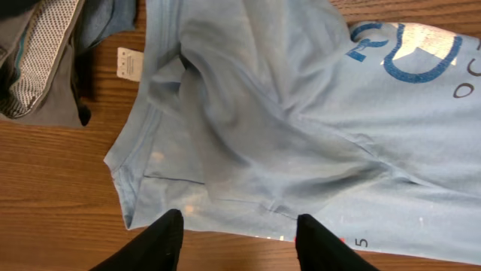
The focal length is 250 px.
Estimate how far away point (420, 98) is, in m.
0.209
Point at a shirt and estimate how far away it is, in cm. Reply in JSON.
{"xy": [285, 113], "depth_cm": 22.4}
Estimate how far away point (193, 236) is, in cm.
29.7
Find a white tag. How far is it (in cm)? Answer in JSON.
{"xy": [129, 62], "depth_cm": 21.4}
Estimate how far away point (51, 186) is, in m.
0.278
